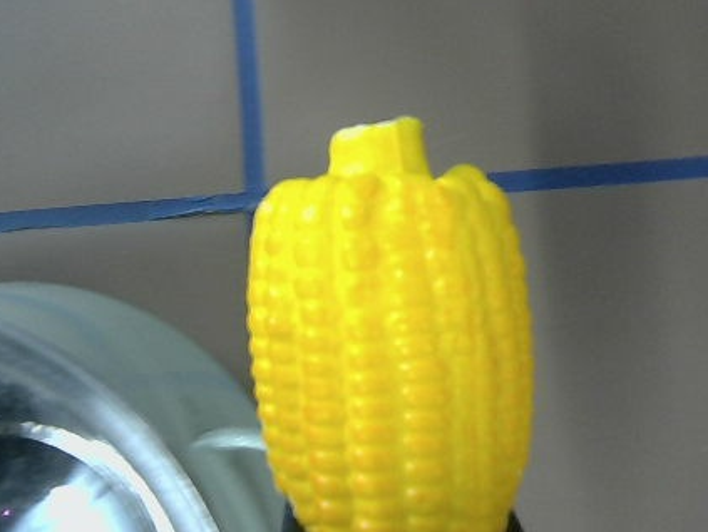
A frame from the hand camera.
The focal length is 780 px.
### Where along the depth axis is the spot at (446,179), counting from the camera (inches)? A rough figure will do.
5 inches

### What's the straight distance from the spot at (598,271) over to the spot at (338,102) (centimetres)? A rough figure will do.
14 centimetres

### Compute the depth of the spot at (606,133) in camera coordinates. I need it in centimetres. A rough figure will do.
36 centimetres

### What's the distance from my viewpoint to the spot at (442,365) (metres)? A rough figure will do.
0.13 metres

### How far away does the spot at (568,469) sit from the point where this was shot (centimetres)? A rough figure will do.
35 centimetres

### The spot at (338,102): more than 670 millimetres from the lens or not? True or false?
false

